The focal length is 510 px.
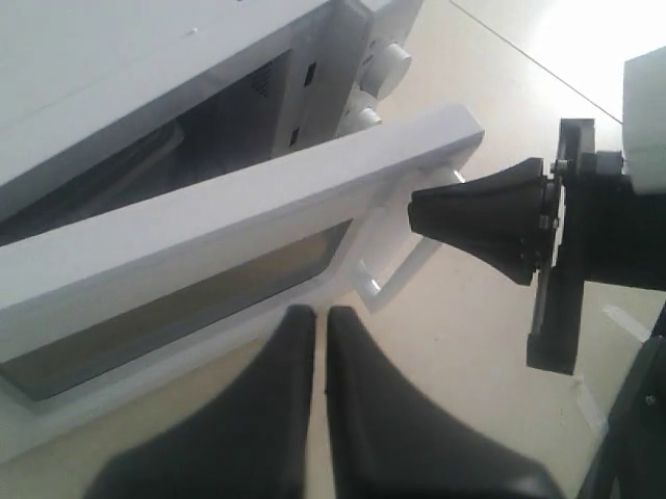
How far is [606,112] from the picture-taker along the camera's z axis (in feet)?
2.215

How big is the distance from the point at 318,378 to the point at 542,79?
0.680m

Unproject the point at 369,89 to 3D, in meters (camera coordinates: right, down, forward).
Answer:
(0.029, -0.103, 0.386)

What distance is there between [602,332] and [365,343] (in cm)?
52.7

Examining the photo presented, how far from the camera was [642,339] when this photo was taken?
1.787 feet

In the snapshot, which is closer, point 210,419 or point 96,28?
point 210,419

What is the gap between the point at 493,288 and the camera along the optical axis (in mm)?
533

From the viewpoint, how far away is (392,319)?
1.618ft

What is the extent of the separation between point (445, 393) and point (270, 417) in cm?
43.5

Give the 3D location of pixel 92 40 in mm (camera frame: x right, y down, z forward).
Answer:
(-118, -92, 255)

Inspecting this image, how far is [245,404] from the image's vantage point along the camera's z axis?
0.074m

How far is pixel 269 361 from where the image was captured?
0.090 m

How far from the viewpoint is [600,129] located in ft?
2.154

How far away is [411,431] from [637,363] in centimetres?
56.1

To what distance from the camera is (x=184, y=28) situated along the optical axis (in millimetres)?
270

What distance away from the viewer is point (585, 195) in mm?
236

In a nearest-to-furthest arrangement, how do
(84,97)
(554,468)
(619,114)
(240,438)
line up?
(240,438)
(84,97)
(554,468)
(619,114)

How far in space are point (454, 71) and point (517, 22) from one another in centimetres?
16.3

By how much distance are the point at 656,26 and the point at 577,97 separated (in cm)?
26.1

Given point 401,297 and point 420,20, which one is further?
point 420,20

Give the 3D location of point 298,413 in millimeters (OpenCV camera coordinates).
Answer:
(-5, 27, 73)

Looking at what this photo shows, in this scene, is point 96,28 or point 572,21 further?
point 572,21

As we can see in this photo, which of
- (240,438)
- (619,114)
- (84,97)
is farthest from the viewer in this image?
(619,114)
